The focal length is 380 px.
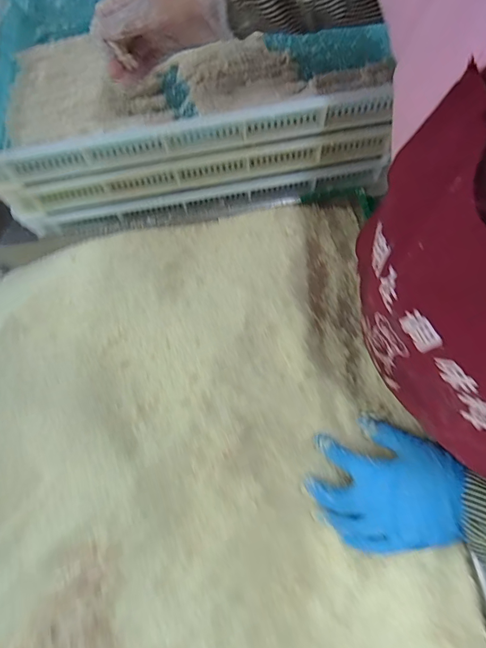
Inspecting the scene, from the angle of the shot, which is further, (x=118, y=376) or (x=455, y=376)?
(x=118, y=376)

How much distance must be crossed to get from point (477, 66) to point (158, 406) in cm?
45.2

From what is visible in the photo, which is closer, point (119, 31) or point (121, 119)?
point (119, 31)

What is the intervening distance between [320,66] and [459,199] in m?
0.415

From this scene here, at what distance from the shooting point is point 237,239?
21.68 inches

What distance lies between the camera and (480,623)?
410 millimetres

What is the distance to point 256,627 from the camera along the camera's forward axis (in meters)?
0.429

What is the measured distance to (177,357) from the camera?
51.3cm

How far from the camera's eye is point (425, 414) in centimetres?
32.2

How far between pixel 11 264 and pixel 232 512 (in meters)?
0.521

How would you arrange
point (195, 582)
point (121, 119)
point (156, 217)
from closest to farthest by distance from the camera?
point (195, 582) → point (121, 119) → point (156, 217)

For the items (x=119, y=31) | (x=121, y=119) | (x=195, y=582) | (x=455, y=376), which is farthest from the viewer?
(x=121, y=119)

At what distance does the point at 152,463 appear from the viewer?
46.3 centimetres

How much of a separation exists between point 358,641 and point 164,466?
26.5 cm

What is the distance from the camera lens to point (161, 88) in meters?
0.512

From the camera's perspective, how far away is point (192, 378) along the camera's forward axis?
1.627 feet

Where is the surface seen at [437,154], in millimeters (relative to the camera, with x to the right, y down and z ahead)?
(126, -110, 240)

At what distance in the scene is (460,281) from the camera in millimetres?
224

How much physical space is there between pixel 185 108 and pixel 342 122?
0.680 ft

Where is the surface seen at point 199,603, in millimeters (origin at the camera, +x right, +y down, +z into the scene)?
(-46, 291, 425)

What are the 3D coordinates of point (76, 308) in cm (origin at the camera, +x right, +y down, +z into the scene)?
(-24.8, -2.4, 56.2)

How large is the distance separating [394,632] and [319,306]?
35.2cm
